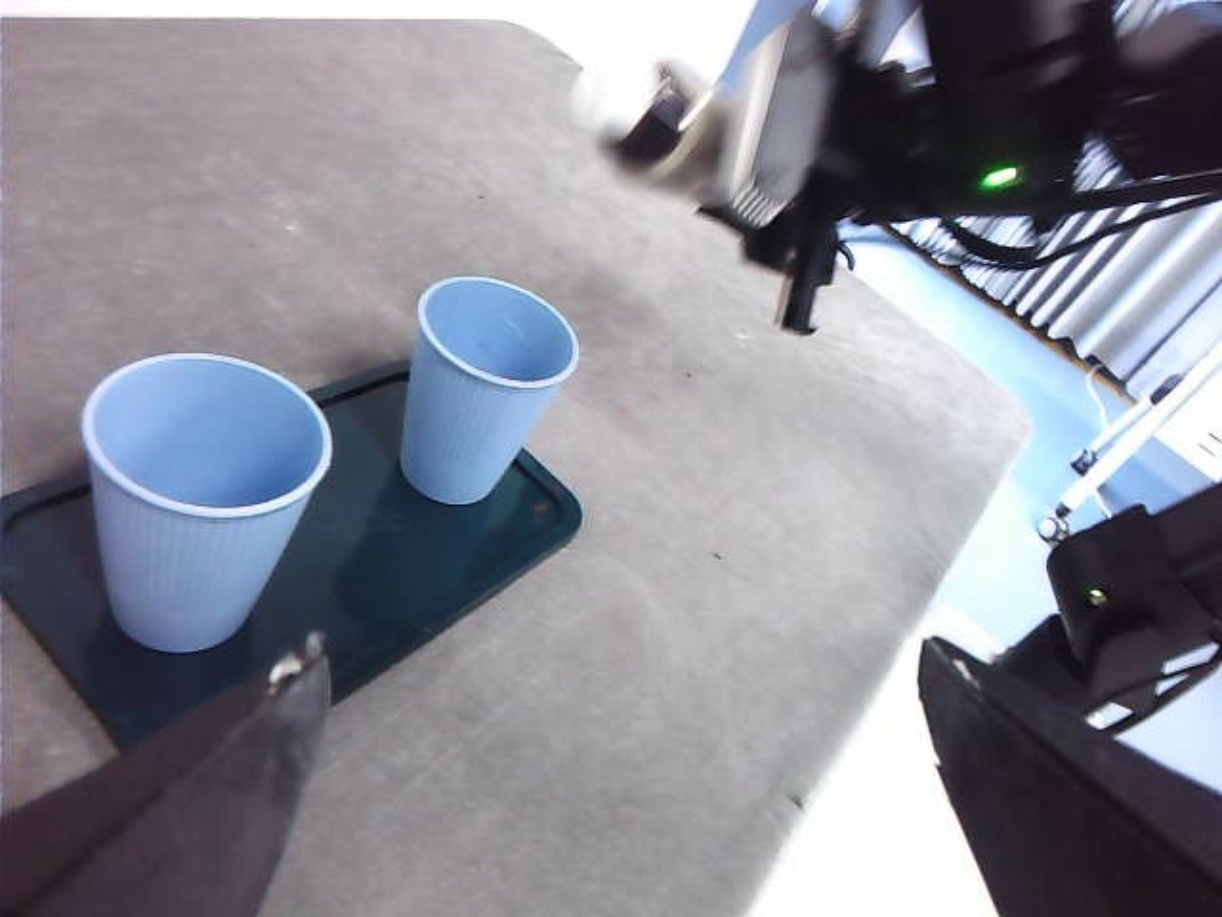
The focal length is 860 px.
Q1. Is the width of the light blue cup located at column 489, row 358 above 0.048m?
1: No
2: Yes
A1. 2

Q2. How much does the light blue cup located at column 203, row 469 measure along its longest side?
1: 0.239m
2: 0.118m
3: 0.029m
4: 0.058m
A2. 2

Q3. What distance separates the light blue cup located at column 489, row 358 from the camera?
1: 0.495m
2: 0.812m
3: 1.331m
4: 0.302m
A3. 1

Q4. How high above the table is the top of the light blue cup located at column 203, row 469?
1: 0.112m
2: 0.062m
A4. 1

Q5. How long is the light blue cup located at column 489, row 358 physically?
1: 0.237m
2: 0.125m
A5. 2

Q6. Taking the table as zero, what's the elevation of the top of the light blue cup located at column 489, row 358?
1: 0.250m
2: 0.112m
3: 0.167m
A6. 2

